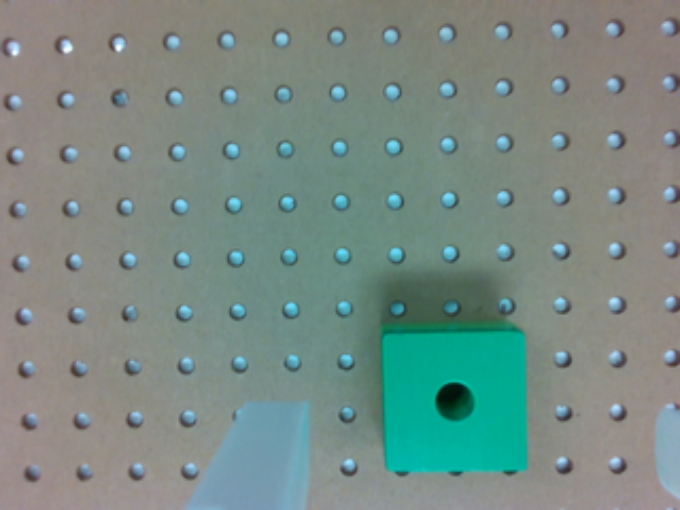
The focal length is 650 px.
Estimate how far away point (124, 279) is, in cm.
30.9
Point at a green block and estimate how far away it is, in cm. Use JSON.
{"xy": [453, 377], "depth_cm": 27.6}
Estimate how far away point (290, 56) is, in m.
0.302
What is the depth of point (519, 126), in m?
0.301
